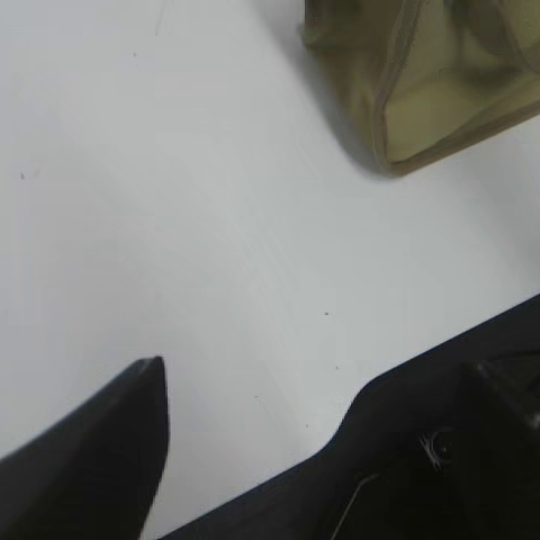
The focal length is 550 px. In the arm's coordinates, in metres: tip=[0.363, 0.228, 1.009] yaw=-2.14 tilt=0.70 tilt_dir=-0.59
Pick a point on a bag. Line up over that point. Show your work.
Bag: pixel (432, 75)
Spot straight below the gripper: (296, 426)
Offset right in the image ≈ 0.082 m
Offset up in the image ≈ 0.206 m
Image right, in the arm's axes = (cos(yaw), sin(yaw)) = (cos(-2.14), sin(-2.14)) = (-0.539, -0.842)
Image up, in the arm's axes = (-sin(yaw), cos(yaw)) = (0.842, -0.539)
Move = offset right * image right + offset up * image up = 0.082 * (-0.539, -0.842) + 0.206 * (0.842, -0.539) = (0.129, -0.180) m
Goal = tip + move = (0.363, 0.228) + (0.129, -0.180) = (0.492, 0.048) m
Distance to move = sqrt(0.129^2 + (-0.180)^2) = 0.221 m
Lined up already (within 0.02 m)? 0.221 >= 0.02, so no
